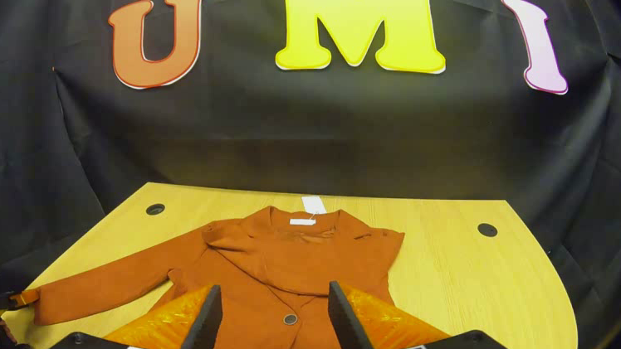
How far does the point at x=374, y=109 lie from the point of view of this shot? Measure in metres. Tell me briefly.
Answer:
The point at x=374, y=109 is at a depth of 0.553 meters.
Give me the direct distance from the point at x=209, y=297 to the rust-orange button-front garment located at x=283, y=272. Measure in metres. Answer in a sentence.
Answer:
The 3D distance between the point at x=209, y=297 and the rust-orange button-front garment located at x=283, y=272 comes to 0.333 meters.
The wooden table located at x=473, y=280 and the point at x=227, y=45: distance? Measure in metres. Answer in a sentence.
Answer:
The wooden table located at x=473, y=280 and the point at x=227, y=45 are 0.743 meters apart.
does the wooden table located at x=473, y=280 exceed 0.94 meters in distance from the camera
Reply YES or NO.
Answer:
NO
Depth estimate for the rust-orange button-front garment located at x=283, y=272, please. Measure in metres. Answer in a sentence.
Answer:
The distance between the lens and the rust-orange button-front garment located at x=283, y=272 is 0.432 meters.
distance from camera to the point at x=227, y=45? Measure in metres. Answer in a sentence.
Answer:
Along the camera's viewing axis, the point at x=227, y=45 is 0.508 meters out.
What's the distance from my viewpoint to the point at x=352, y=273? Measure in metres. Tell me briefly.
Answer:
The point at x=352, y=273 sits 0.434 meters from the camera.
